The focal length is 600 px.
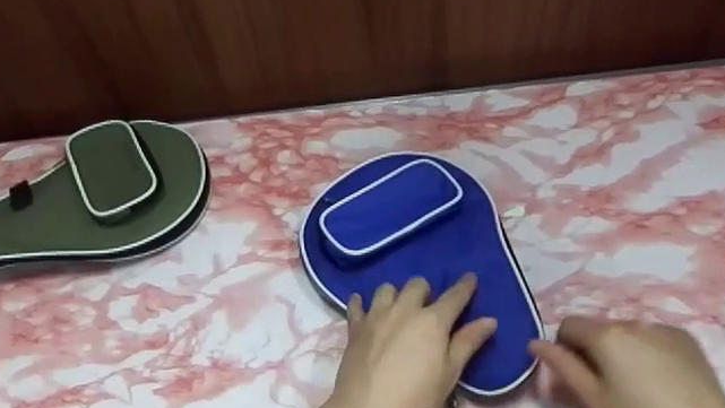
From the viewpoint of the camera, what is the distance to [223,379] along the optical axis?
1.810ft

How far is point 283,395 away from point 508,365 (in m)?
0.202

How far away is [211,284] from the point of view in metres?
0.613

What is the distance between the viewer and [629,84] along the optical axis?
0.745 metres

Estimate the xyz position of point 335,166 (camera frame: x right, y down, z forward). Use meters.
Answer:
(-0.032, -0.044, 0.706)

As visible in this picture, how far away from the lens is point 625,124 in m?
0.705

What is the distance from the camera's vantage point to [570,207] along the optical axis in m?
0.637

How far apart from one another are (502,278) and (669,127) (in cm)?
32.4

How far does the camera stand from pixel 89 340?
0.587m

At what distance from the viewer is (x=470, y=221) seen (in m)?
0.579

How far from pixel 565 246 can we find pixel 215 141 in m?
0.432

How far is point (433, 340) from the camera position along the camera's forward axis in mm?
445

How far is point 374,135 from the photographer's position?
730 millimetres

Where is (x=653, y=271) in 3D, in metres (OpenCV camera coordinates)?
(0.287, 0.067, 0.581)

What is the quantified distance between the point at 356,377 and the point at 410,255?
0.163m

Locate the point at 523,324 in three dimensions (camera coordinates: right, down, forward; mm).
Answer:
(139, 104, 506)
